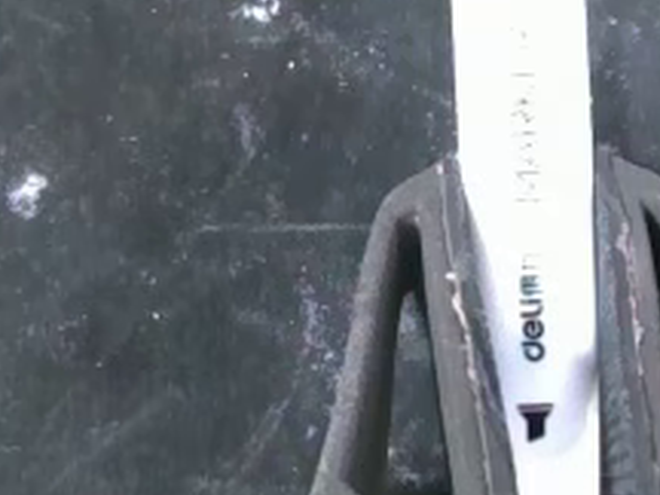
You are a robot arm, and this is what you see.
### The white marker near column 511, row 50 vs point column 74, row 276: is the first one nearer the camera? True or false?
True

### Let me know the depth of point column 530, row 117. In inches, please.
Depth: 4.2 inches.

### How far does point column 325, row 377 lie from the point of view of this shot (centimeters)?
Depth: 12.4 centimeters.

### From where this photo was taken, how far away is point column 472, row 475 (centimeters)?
Approximately 7.9 centimeters.

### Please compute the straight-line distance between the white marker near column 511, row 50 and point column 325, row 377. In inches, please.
About 1.8 inches.

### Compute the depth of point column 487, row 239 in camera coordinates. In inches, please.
Depth: 4.2 inches.

